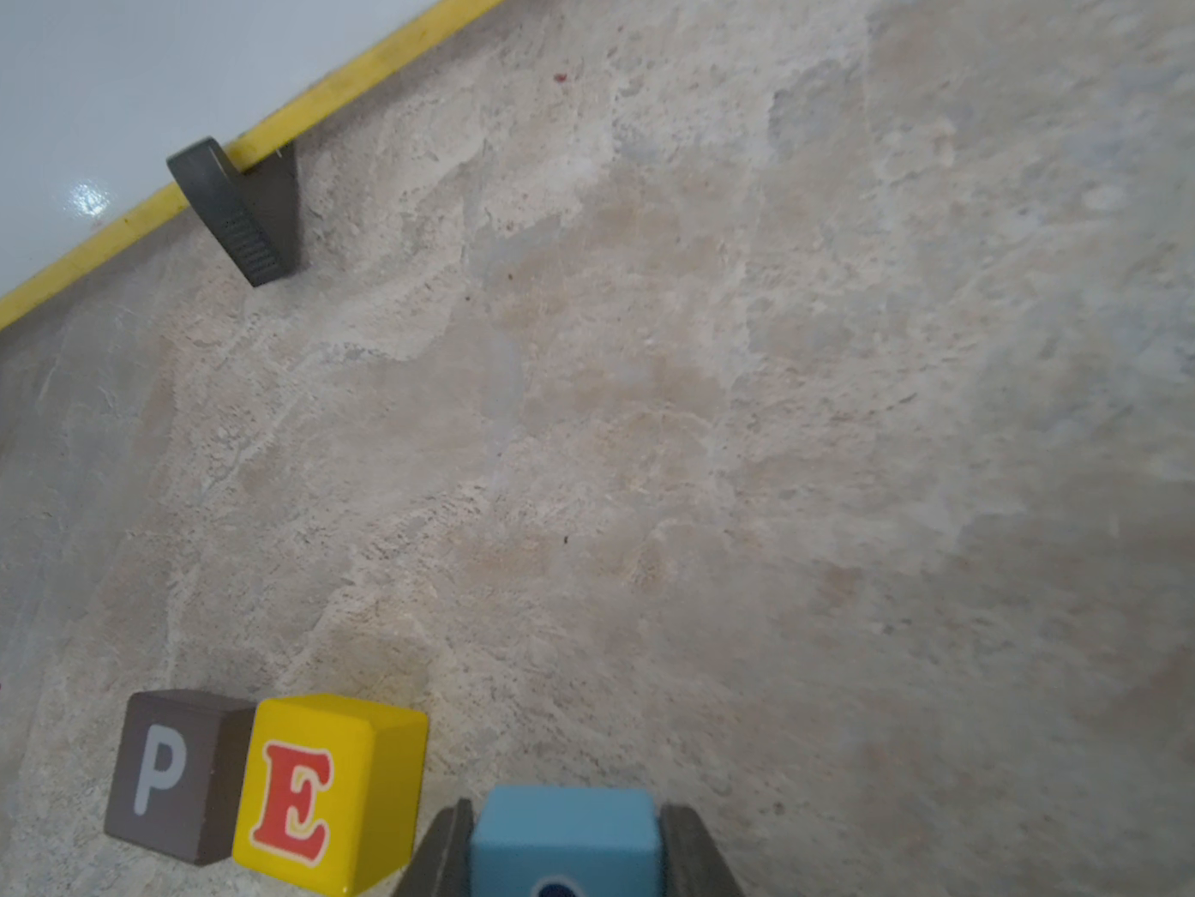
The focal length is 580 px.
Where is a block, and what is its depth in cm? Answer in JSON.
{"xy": [337, 754], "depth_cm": 11.1}
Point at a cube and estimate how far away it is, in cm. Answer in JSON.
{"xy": [183, 754], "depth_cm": 13.0}
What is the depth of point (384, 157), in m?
0.165
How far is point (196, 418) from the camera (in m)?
0.173
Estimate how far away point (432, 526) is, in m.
0.138
